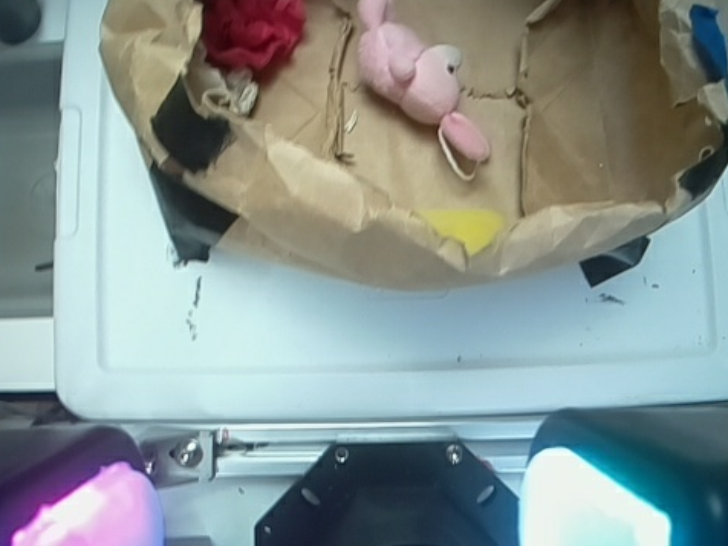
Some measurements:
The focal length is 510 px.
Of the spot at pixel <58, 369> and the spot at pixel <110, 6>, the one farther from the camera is the spot at pixel <58, 369>.
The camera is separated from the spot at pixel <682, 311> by 296 mm.
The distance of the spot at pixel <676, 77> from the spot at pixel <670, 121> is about 64 mm.
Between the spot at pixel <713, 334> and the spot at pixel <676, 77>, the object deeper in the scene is the spot at pixel <713, 334>.
